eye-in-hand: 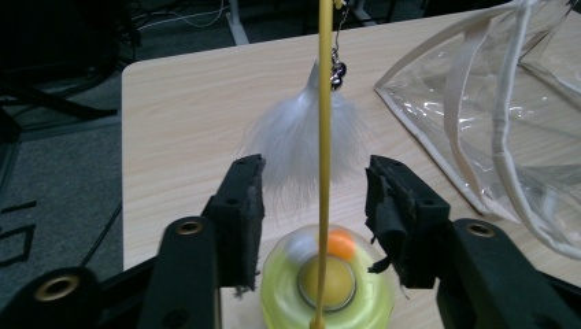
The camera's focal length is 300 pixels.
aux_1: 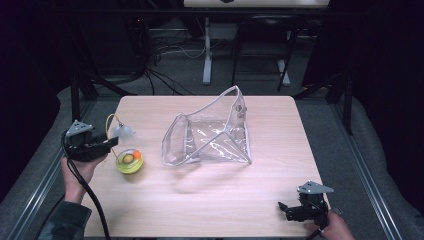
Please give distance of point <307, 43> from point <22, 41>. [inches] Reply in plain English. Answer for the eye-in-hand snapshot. The real-world distance between point <307, 43> and point <22, 41> is approximately 50.7 inches.
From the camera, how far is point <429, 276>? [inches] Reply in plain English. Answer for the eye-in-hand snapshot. Point <429, 276> appears at a camera distance of 3.1 inches.
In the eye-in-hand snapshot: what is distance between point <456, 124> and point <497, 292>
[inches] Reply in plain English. Between point <456, 124> and point <497, 292>, the distance is 8.1 inches.
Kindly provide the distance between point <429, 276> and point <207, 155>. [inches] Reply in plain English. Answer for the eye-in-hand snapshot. Point <429, 276> and point <207, 155> are 10.8 inches apart.
